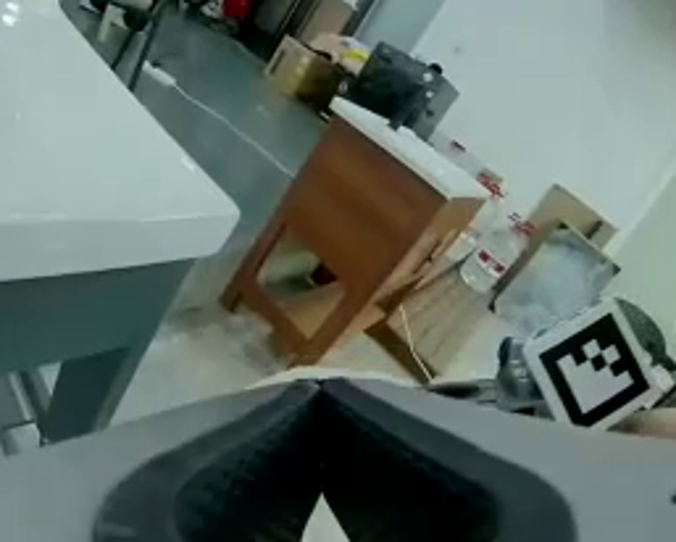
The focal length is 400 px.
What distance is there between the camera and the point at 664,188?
99.77 inches

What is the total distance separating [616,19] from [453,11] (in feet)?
4.502

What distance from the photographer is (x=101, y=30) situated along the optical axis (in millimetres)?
1687

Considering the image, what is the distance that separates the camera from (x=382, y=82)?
258.4cm

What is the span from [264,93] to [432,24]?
5.473 feet

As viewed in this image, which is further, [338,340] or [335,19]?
[335,19]

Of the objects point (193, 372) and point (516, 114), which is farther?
point (516, 114)

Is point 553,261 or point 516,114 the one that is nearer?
point 553,261

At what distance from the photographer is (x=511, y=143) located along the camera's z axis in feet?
9.754

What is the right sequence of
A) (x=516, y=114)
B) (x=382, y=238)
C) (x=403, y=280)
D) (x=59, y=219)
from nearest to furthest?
(x=59, y=219) → (x=382, y=238) → (x=403, y=280) → (x=516, y=114)

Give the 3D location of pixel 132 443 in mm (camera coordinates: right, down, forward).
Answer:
(-41, 37, 76)

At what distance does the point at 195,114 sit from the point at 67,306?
180.3 cm

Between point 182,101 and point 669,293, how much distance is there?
3602mm

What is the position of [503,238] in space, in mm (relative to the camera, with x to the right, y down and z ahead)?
(1095, -191, 2546)

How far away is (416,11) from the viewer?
11.256 feet

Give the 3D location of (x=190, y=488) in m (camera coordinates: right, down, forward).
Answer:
(-0.026, 0.041, 0.069)

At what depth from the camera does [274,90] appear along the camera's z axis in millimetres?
3087

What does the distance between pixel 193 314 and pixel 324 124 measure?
2.310 meters

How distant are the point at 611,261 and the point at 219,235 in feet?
9.380

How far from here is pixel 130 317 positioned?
0.218 m

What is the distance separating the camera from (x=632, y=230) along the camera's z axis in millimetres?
2695

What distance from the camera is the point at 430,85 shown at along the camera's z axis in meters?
2.414

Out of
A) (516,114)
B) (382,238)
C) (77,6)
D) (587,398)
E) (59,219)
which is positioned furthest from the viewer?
(516,114)
